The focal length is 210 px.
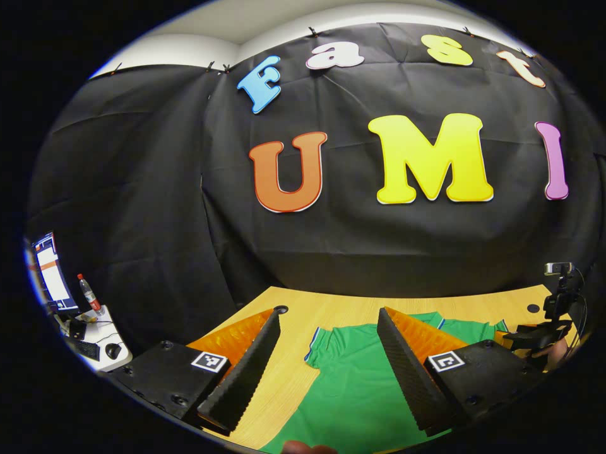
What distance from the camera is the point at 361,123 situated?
0.512 metres

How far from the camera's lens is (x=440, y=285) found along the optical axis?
479mm

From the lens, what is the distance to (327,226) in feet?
2.014

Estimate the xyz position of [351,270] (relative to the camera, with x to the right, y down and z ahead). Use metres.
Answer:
(0.147, 0.153, 0.598)

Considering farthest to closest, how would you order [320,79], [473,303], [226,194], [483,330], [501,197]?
[226,194] → [320,79] → [473,303] → [501,197] → [483,330]

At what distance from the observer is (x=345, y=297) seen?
607mm

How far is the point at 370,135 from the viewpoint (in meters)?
0.507

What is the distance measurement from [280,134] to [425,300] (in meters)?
0.789

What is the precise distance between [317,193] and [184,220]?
0.559 m

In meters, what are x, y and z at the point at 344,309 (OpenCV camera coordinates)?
(0.115, 0.279, 0.542)

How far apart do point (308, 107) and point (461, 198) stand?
0.583m

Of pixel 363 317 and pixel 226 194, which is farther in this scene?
pixel 226 194

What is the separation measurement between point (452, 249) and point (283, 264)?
555mm

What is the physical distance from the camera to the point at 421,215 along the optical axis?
47.0 cm

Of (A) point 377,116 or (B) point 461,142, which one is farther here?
(A) point 377,116

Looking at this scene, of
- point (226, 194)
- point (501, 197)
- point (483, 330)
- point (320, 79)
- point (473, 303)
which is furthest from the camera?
point (226, 194)

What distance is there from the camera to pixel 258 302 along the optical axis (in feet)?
2.070

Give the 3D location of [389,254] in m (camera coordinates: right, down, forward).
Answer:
(0.244, 0.089, 0.528)

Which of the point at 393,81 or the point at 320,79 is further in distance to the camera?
the point at 320,79

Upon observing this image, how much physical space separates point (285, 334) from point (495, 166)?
76.8 cm

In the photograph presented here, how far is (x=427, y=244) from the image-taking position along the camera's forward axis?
473 millimetres

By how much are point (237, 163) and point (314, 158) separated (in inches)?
12.90

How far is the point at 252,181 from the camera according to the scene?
0.727 m
